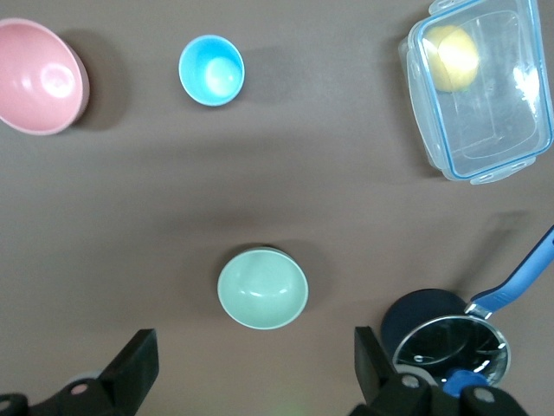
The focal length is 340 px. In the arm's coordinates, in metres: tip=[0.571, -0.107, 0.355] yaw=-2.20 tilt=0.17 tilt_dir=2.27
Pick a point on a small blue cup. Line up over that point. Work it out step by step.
Small blue cup: at (210, 61)
Where the gripper would land: (278, 182)
Error right in the image ≈ -0.090 m
Error up in the image ≈ 0.172 m
Image right, in the arm's axes = (cos(yaw), sin(yaw)) = (cos(-2.20), sin(-2.20)) = (-0.589, -0.808)
Image up, in the arm's axes = (-sin(yaw), cos(yaw)) = (0.808, -0.589)
Move = error right × image right + error up × image up = -0.090 × (-0.589, -0.808) + 0.172 × (0.808, -0.589) = (0.192, -0.029) m
Target = tip + move = (0.571, -0.107) + (0.192, -0.029) = (0.763, -0.136) m
Distance to move = √(0.192² + (-0.029)²) = 0.194 m
Already lined up (within 0.02 m)? 0.194 ≥ 0.02, so no
